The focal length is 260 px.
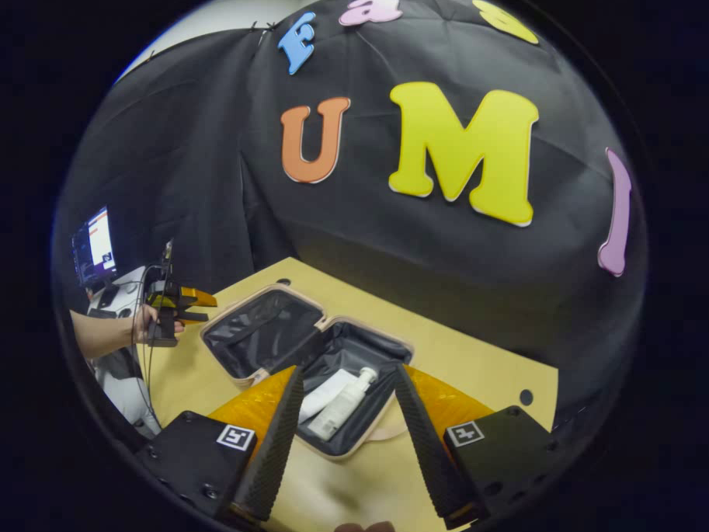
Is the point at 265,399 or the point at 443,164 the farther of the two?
the point at 443,164

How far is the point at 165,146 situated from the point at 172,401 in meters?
0.884

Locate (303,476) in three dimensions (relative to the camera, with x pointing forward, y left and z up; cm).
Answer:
(28.5, 8.5, -40.9)

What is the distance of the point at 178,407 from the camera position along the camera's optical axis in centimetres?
36.9

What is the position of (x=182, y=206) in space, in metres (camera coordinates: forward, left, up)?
(0.712, 0.585, 0.250)

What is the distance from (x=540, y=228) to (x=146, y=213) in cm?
125.5

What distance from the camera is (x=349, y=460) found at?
0.324m

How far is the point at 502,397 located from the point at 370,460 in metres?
0.314

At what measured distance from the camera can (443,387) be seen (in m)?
0.104

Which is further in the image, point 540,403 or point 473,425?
point 540,403

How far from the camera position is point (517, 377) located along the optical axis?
45.7cm

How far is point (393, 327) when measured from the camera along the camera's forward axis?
0.646 meters

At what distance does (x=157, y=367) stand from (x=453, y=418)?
69.2 cm

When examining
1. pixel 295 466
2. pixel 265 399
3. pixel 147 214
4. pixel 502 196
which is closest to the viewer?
pixel 265 399

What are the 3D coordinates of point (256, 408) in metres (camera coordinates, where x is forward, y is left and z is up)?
(0.084, 0.040, -0.066)

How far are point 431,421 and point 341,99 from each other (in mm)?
724

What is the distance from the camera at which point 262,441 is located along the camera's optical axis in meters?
0.064

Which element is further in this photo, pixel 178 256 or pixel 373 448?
pixel 178 256

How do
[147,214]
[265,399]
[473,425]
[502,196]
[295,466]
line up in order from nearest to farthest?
1. [473,425]
2. [265,399]
3. [295,466]
4. [502,196]
5. [147,214]

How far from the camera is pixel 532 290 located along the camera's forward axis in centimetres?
50.6

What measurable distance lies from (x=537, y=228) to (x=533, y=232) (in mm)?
16

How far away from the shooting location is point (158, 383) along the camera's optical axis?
0.414m

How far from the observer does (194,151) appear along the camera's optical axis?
61.7cm
